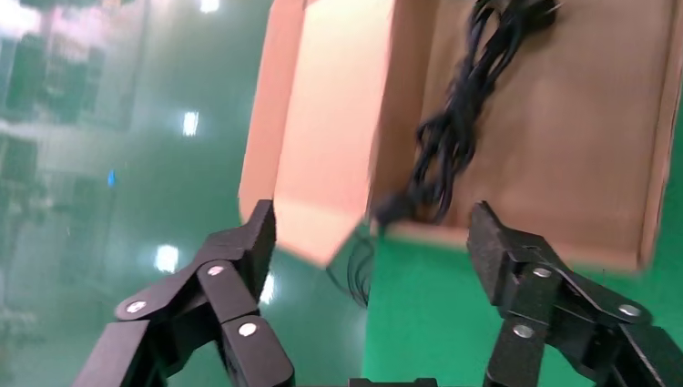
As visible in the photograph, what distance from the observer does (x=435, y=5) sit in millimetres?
339

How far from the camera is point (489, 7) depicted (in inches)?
11.95

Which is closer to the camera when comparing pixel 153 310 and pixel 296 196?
pixel 153 310

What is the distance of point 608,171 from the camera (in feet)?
0.84

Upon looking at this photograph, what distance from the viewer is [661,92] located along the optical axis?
244 millimetres

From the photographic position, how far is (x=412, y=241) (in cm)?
33.5

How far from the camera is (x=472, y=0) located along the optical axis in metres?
0.33

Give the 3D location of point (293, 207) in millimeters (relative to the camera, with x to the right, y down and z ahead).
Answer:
(-50, 15, 420)

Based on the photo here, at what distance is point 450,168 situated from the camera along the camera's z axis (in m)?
0.30

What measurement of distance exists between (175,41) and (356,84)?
35.7cm

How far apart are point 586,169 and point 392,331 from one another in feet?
0.64

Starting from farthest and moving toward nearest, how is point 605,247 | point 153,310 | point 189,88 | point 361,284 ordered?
point 189,88 → point 361,284 → point 605,247 → point 153,310

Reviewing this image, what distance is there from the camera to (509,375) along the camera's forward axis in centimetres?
7.8

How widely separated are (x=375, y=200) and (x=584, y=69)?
17.4 cm

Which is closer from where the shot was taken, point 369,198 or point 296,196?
point 369,198

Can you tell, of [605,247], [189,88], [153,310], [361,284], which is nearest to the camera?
[153,310]

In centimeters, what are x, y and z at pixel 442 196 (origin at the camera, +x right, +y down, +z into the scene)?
(7.9, 0.2, 30.9)

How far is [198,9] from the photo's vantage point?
1.885 ft

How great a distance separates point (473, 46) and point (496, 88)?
0.122 feet

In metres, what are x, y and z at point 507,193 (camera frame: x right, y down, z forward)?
(0.123, 0.000, 0.291)

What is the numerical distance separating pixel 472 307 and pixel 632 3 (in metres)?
0.24

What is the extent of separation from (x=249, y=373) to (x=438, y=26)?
33.3 centimetres
